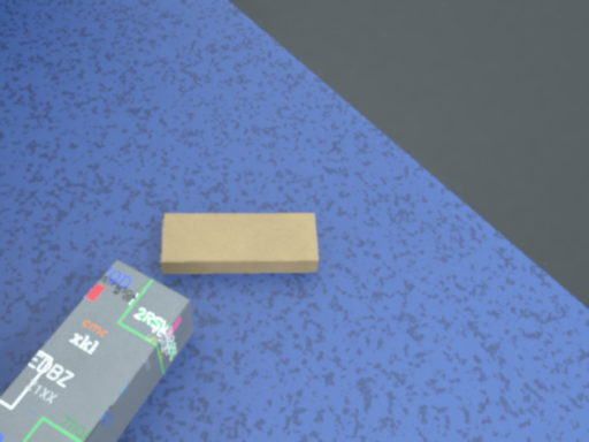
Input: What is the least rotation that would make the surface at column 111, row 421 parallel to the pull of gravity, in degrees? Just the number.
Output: 0
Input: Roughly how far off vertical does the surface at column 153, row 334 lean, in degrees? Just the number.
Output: 89
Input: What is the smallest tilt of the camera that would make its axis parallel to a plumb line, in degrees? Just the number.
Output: 34
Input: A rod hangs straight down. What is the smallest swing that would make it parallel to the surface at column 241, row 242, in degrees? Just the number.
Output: 90
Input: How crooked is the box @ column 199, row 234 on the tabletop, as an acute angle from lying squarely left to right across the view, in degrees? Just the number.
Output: 3
